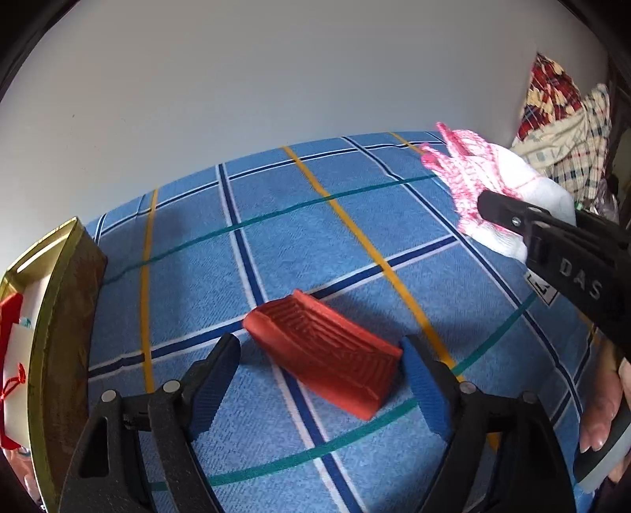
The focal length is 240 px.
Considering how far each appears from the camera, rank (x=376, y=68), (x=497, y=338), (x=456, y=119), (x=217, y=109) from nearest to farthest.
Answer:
(x=497, y=338) → (x=217, y=109) → (x=376, y=68) → (x=456, y=119)

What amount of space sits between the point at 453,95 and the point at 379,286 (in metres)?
0.388

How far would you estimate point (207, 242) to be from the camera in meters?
0.165

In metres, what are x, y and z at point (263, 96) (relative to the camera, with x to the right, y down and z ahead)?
(-0.059, -0.188, 0.207)

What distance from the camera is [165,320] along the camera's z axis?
12.7 centimetres

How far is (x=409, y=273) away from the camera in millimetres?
147

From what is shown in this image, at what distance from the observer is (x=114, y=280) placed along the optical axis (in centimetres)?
14.5

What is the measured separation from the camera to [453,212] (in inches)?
7.40

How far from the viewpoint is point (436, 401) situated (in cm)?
6.8

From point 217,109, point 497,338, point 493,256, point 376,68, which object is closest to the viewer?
point 497,338

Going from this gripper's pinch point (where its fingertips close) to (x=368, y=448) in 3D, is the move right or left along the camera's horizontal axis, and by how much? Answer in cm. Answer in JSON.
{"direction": "right", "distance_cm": 2.3}

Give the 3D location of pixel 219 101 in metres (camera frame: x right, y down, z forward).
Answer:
(-0.102, -0.176, 0.190)

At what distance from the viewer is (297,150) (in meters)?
0.250

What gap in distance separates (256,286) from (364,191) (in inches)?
4.90

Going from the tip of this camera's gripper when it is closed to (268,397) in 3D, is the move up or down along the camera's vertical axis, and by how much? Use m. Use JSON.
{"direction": "down", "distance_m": 0.025}

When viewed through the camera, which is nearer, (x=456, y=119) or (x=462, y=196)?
(x=462, y=196)

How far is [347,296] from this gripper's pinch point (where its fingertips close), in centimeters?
2.7

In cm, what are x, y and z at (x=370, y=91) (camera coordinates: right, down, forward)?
(6.7, -23.1, 24.3)

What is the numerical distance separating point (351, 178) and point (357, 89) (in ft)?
0.470

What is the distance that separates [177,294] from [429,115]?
413 millimetres

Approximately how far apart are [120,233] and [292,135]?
0.726 ft

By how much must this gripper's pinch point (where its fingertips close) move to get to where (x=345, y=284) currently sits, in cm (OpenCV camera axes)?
(1.7, -2.7, 1.2)

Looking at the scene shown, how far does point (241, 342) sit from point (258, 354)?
1.2 centimetres

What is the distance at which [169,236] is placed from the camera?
171mm

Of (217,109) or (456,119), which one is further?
(456,119)

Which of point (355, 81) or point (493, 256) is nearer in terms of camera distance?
point (493, 256)

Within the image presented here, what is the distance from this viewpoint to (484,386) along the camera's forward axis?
0.099 meters
